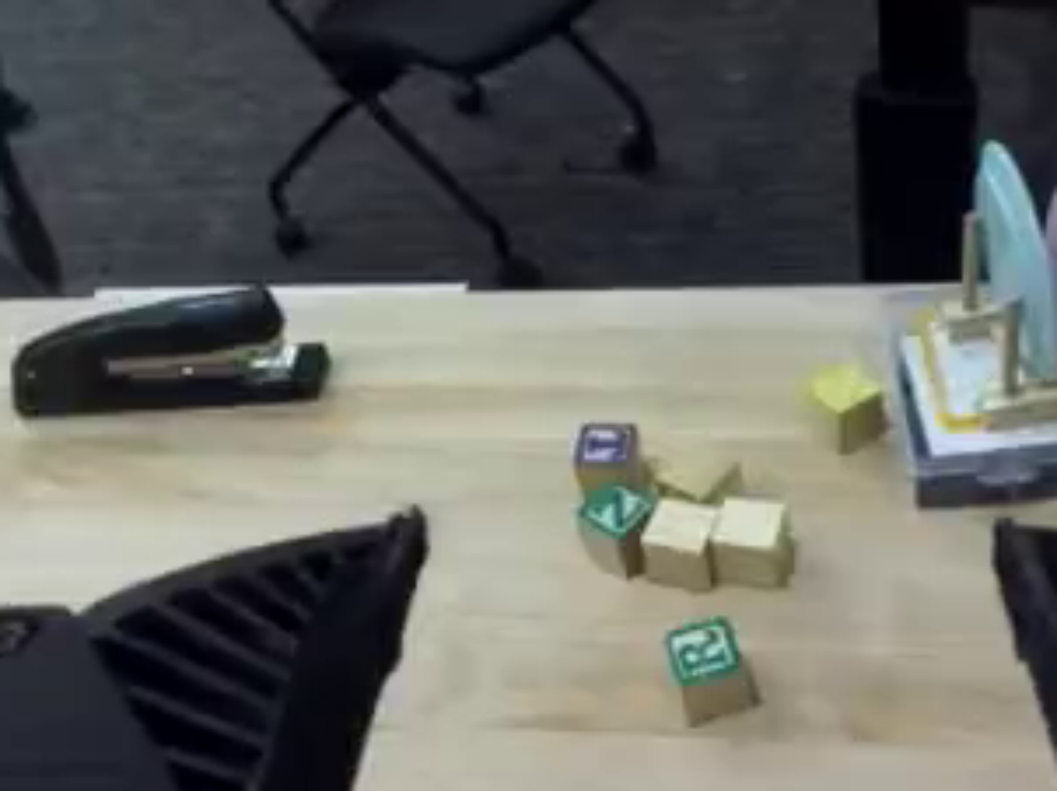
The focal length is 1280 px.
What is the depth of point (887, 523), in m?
0.62
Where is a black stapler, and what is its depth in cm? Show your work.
Location: (180, 355)
Edges: (15, 365), (291, 343)
Apparent span = √((291 − 15)² + (365 − 343)²) = 277 px
Physical span ≈ 15.9 cm
Depth = focal length × physical span ÷ apparent span = 1280 × 15.9 ÷ 277 = 73.5 cm
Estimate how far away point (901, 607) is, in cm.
58.7
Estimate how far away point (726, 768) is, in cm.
53.6
